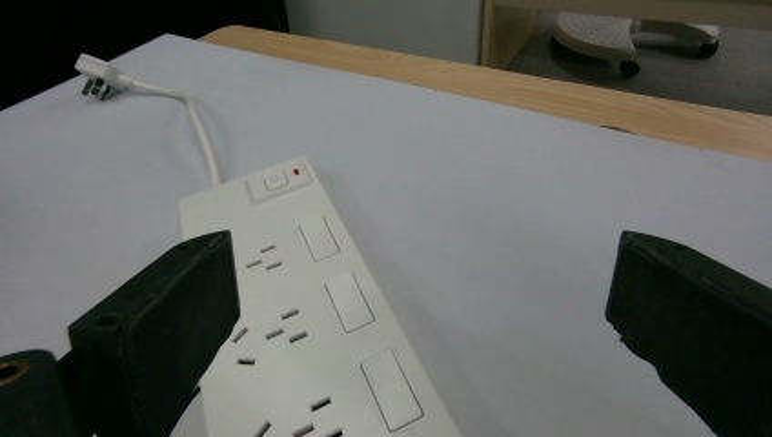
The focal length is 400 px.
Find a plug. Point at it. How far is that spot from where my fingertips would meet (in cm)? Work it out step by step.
Where the fingertips would meet: at (416, 241), depth ~ 11.2 cm
Plug: at (108, 81), depth ~ 39.6 cm
Forward = object depth - fingertip depth = 39.6 - 11.2 = 28.4 cm
Right of the fingertips ~ -28.8 cm
Down from the fingertips ~ -14.5 cm
Distance = sqrt(forward**2 + right**2 + down**2) = sqrt(28.4**2 + (-28.8)**2 + (-14.5)**2) = 43.0 cm
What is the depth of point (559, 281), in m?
0.20
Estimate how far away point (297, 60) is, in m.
0.47
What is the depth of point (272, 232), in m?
0.21
